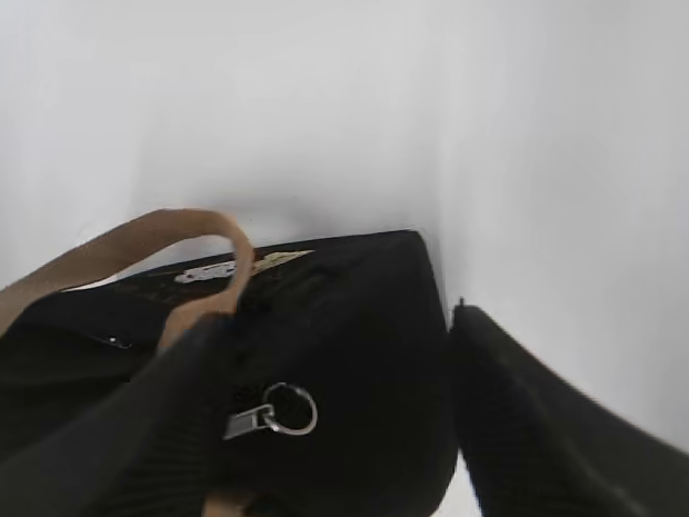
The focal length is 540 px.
- the point at 657,238 / the point at 78,62 distance (centimeters): 42.7
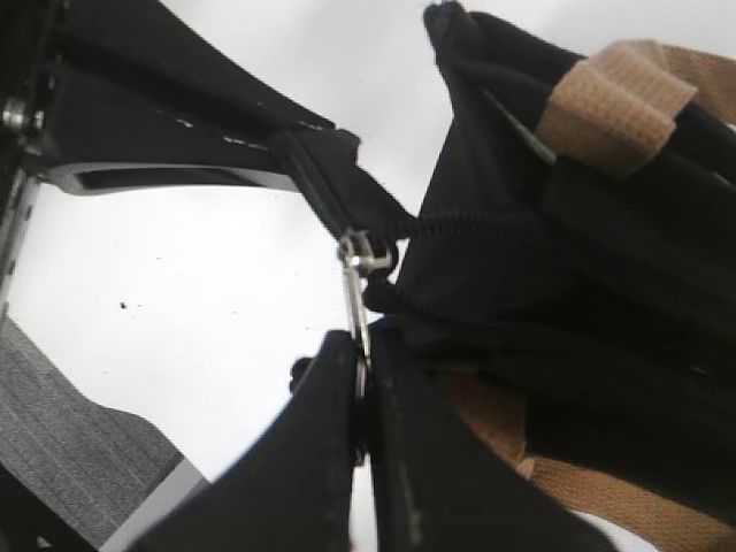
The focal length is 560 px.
- the point at 117,464 / the point at 21,357 distance (centimeters): 40.2
